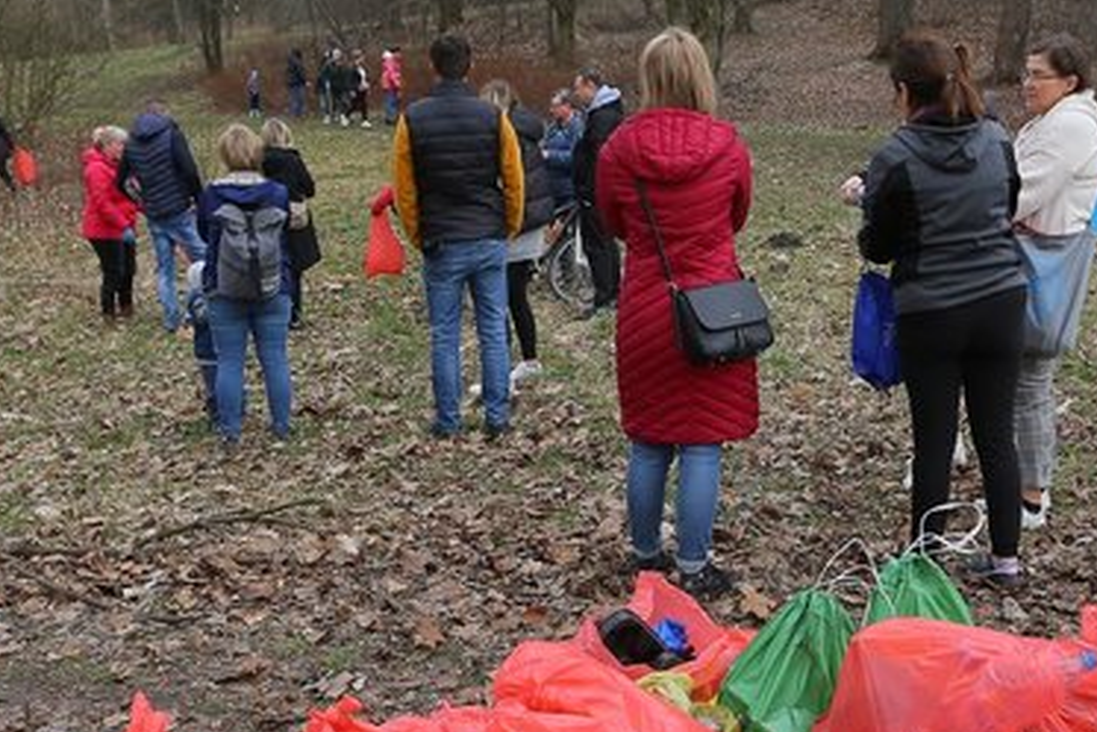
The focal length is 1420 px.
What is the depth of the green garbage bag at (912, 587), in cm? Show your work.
Edges: (865, 612), (973, 612)
Physical size ≈ 24.7 cm
Size in pixels = 973 - 865 = 108 px
Depth = focal length × physical size / size in pixels = 1420 × 24.7 / 108 = 324.8 cm
